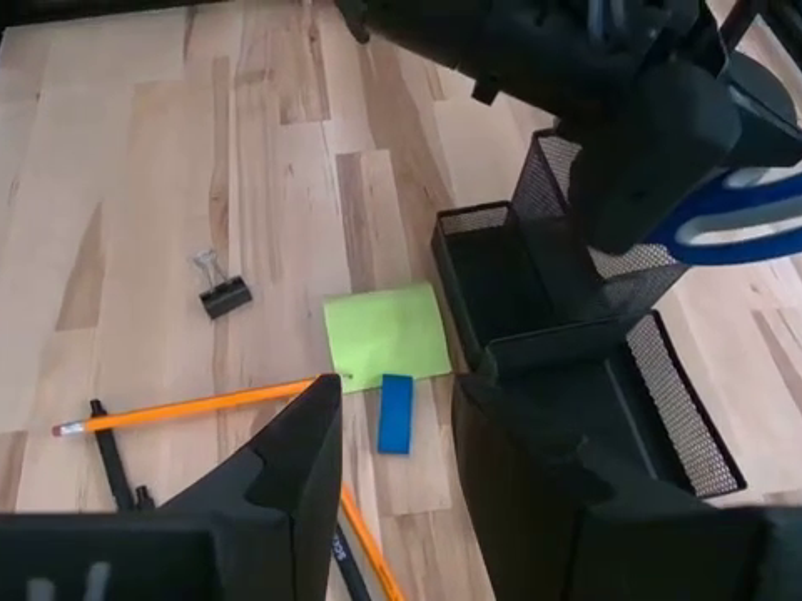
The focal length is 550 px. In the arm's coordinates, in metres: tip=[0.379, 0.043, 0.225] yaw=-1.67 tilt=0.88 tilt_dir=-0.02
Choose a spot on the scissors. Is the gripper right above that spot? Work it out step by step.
Scissors: at (734, 202)
Going straight down, the gripper lands at: (410, 535)
Gap right in the picture ~ 0.131 m
Gap up in the picture ~ 0.100 m
Picture right, in the arm's axes = (cos(yaw), sin(yaw)) = (cos(-1.67), sin(-1.67)) = (-0.099, -0.995)
Picture up, in the arm's axes = (-sin(yaw), cos(yaw)) = (0.995, -0.099)
Move = gap right * picture right + gap up * picture up = 0.131 * (-0.099, -0.995) + 0.100 * (0.995, -0.099) = (0.087, -0.140) m
Goal = tip + move = (0.379, 0.043) + (0.087, -0.140) = (0.466, -0.097) m
Length of the move = sqrt(0.087**2 + (-0.140)**2) = 0.165 m
Lined up (within 0.02 m)? 0.165 >= 0.02, so no
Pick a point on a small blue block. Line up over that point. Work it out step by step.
Small blue block: at (396, 393)
Going straight down, the gripper lands at: (410, 535)
Gap right in the picture ~ -0.005 m
Gap up in the picture ~ 0.083 m
Picture right, in the arm's axes = (cos(yaw), sin(yaw)) = (cos(-1.67), sin(-1.67)) = (-0.099, -0.995)
Picture up, in the arm's axes = (-sin(yaw), cos(yaw)) = (0.995, -0.099)
Move = gap right * picture right + gap up * picture up = -0.005 * (-0.099, -0.995) + 0.083 * (0.995, -0.099) = (0.083, -0.003) m
Goal = tip + move = (0.379, 0.043) + (0.083, -0.003) = (0.462, 0.040) m
Length of the move = sqrt(0.083**2 + (-0.003)**2) = 0.083 m
Lined up before moving (within 0.02 m)? 0.083 >= 0.02, so no
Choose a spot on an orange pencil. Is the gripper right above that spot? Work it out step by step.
Orange pencil: at (236, 399)
Going straight down, the gripper lands at: (410, 535)
Gap right in the picture ~ -0.106 m
Gap up in the picture ~ 0.078 m
Picture right, in the arm's axes = (cos(yaw), sin(yaw)) = (cos(-1.67), sin(-1.67)) = (-0.099, -0.995)
Picture up, in the arm's axes = (-sin(yaw), cos(yaw)) = (0.995, -0.099)
Move = gap right * picture right + gap up * picture up = -0.106 * (-0.099, -0.995) + 0.078 * (0.995, -0.099) = (0.088, 0.098) m
Goal = tip + move = (0.379, 0.043) + (0.088, 0.098) = (0.467, 0.141) m
Length of the move = sqrt(0.088**2 + 0.098**2) = 0.132 m
Lined up (within 0.02 m)? 0.132 >= 0.02, so no
